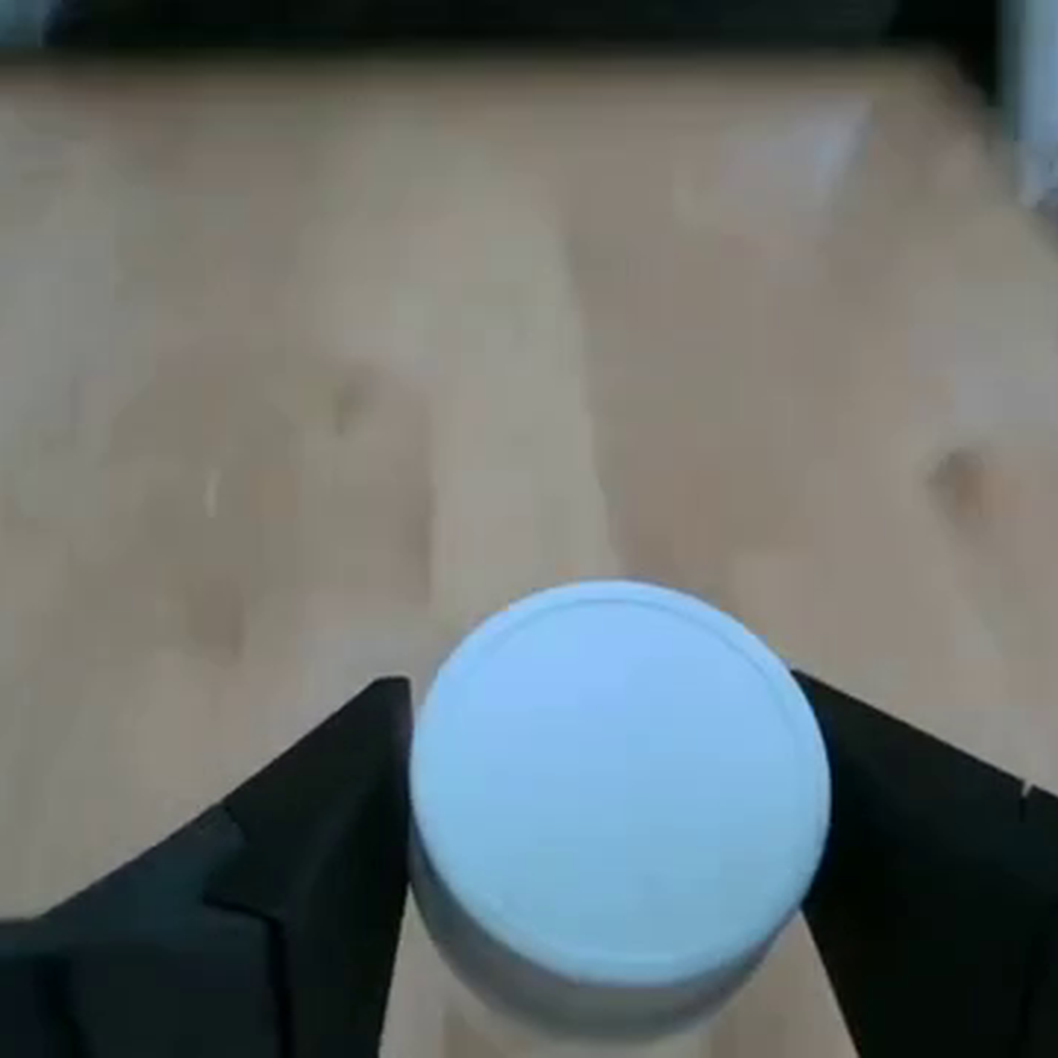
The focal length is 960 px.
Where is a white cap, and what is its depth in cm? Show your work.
Position in the image: (618, 777)
Endpoints: (412, 811), (830, 811)
Size in pixels = 830 - 412 = 418 px
True size ~ 3.5 cm
Depth = focal length * true size / size in pixels = 960 * 3.5 / 418 = 8.0 cm
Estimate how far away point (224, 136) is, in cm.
38.2
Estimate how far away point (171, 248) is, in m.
0.33
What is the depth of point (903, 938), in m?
0.08
